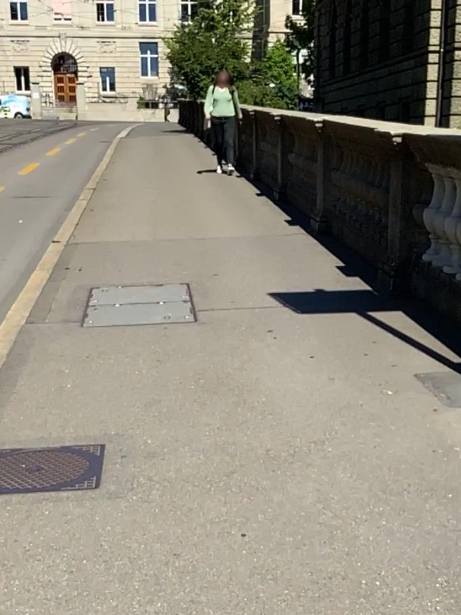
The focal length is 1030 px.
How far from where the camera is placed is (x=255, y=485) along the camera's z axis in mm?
3643

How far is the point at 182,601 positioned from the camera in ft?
9.12

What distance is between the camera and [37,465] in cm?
382

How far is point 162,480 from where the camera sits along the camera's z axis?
370cm

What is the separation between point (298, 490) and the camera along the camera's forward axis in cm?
359

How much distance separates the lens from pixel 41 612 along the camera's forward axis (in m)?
2.75
